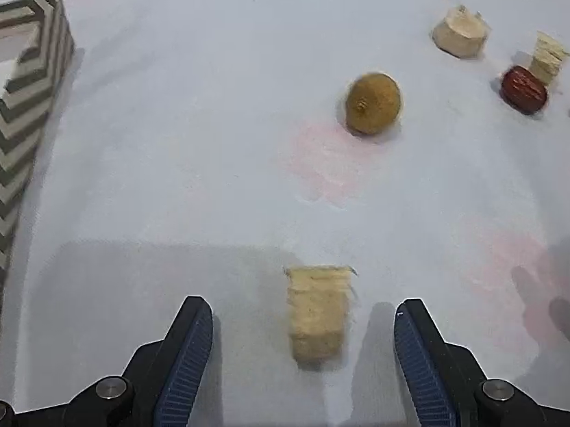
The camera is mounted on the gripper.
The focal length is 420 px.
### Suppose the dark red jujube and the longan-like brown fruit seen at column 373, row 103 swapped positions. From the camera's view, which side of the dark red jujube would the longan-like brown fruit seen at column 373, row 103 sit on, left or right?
right

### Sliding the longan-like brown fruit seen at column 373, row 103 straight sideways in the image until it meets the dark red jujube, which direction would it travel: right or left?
right

